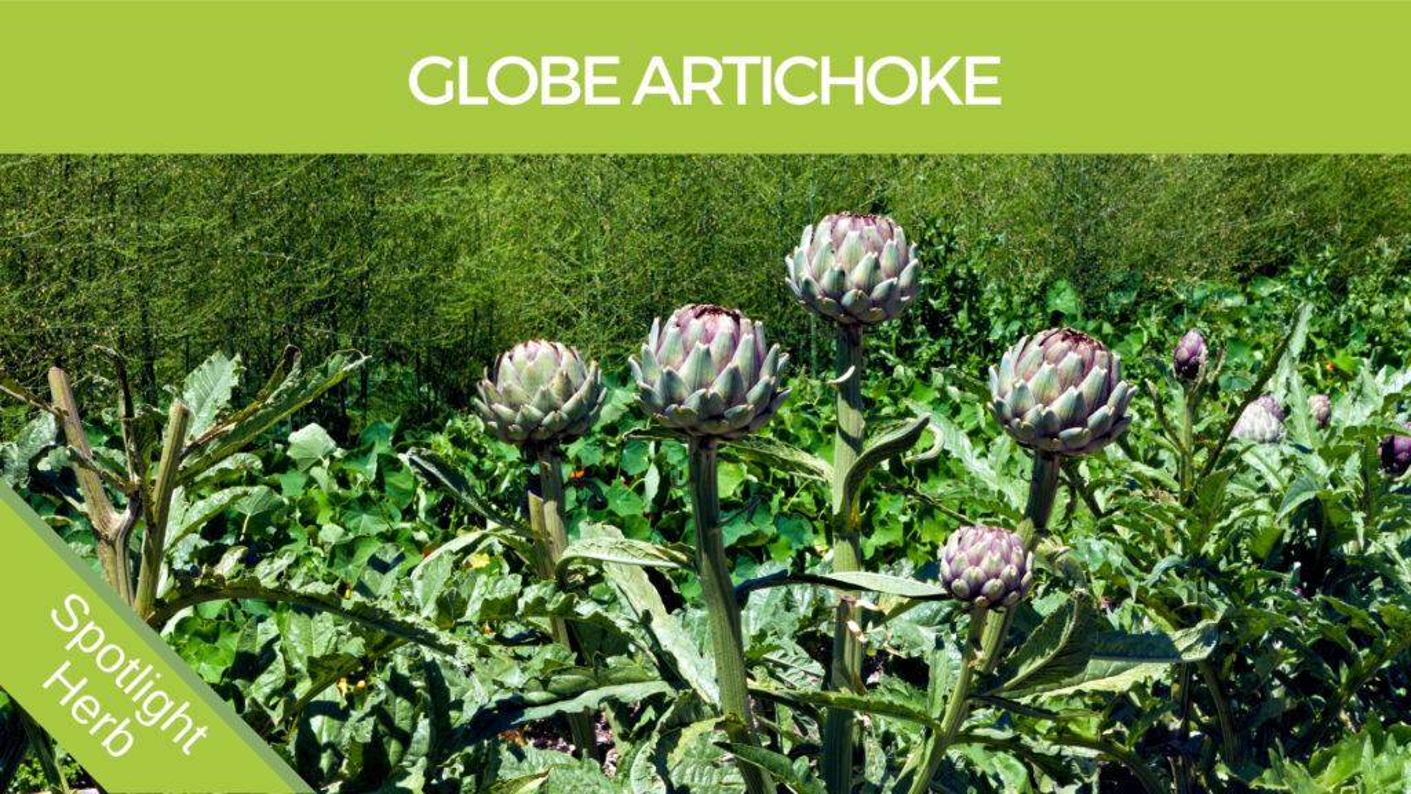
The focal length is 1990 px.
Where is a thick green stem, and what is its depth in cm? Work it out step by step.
Position in the image: (549, 567)
Opposite edges: (540, 448), (583, 756)
Apparent size = √((583 - 540)² + (756 - 448)²) = 311 px
Actual size ≈ 22.5 cm
Depth = focal length × actual size / apparent size = 1990 × 22.5 / 311 = 144.0 cm
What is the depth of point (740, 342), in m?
1.249
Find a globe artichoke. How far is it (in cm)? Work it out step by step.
Position in the image: (710, 374)
Opposite edges: (630, 359), (787, 390)
Apparent size = √((787 - 630)² + (390 - 359)²) = 160 px
Actual size ≈ 10.1 cm
Depth = focal length × actual size / apparent size = 1990 × 10.1 / 160 = 125.6 cm
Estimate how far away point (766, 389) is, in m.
1.253
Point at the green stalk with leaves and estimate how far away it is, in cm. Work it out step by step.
Position in the image: (539, 429)
Opposite edges: (533, 341), (584, 756)
Apparent size = √((584 - 533)² + (756 - 341)²) = 418 px
Actual size ≈ 29.7 cm
Depth = focal length × actual size / apparent size = 1990 × 29.7 / 418 = 141.4 cm
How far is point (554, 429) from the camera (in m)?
1.414
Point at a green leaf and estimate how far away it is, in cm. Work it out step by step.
Position in the image: (553, 703)
Opposite edges: (463, 727), (668, 684)
Apparent size = √((668 - 463)² + (727 - 684)²) = 209 px
Actual size ≈ 14.3 cm
Depth = focal length × actual size / apparent size = 1990 × 14.3 / 209 = 136.2 cm
